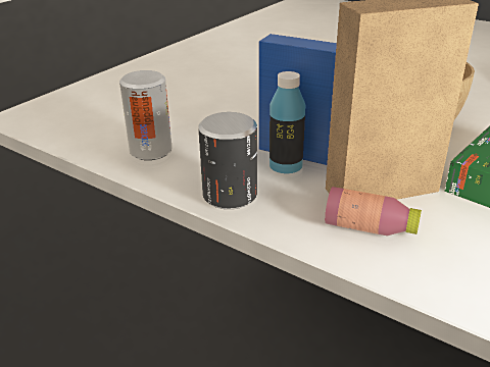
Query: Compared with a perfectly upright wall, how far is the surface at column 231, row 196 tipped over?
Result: around 0°
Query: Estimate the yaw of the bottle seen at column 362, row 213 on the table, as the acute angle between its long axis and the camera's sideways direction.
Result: around 20°
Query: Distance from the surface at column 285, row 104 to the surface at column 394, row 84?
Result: around 0.159 m
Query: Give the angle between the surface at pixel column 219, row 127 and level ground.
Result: around 0°
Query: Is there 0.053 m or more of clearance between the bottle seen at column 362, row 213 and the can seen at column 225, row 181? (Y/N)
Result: Y
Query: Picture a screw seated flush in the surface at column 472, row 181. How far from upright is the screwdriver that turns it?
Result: around 90°
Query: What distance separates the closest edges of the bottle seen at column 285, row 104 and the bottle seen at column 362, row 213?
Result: around 0.105 m
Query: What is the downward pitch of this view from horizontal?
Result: around 32°
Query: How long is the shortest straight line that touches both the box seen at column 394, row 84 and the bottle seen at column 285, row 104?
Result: around 0.059 m
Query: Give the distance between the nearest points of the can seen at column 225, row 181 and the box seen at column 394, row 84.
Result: around 0.095 m
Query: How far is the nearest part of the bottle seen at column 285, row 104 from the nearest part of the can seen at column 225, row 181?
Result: around 0.053 m
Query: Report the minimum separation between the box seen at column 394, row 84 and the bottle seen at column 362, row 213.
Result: around 0.005 m
